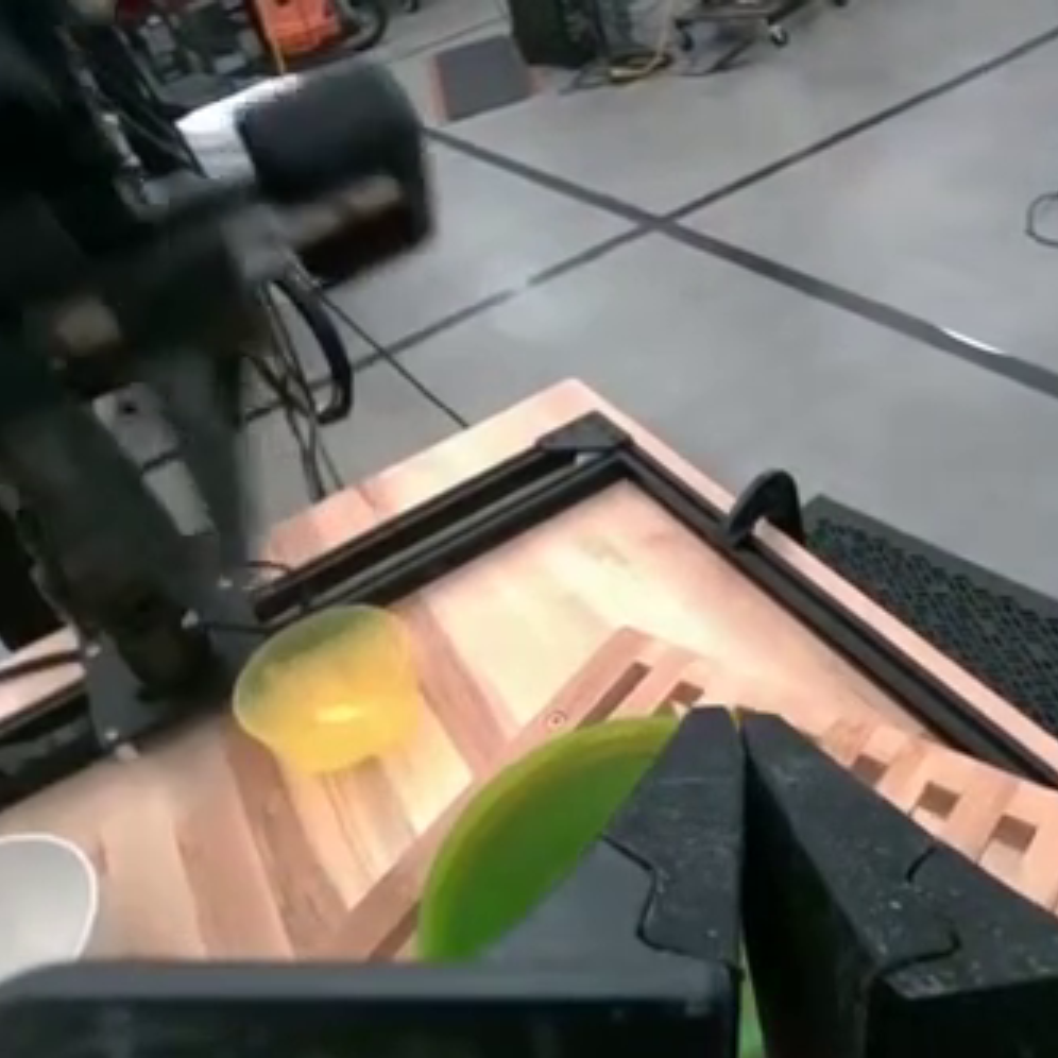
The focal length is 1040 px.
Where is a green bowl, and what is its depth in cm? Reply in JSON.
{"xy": [533, 823], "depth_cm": 32.6}
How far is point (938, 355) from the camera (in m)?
2.44
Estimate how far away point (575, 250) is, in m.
3.33
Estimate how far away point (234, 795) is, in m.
0.68
